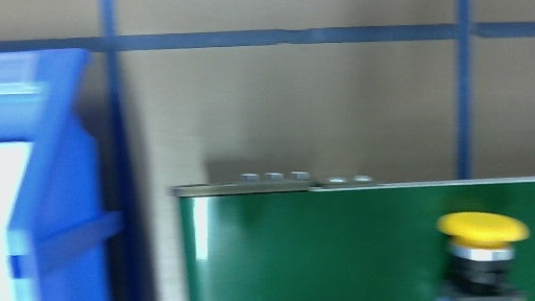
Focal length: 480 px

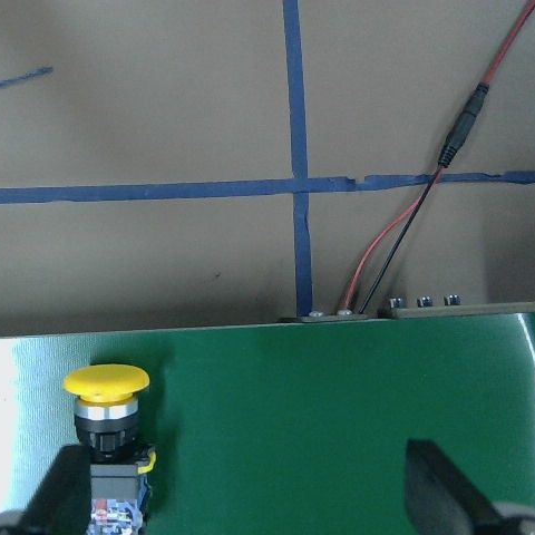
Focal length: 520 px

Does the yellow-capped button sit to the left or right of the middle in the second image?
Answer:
Left.
